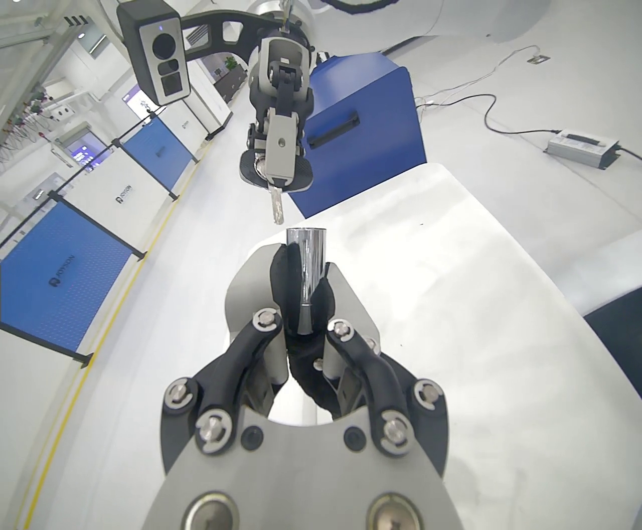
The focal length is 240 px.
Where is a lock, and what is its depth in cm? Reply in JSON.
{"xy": [306, 261], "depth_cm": 11.5}
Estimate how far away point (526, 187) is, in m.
1.09
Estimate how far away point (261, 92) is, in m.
0.18
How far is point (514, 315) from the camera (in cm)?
32.5
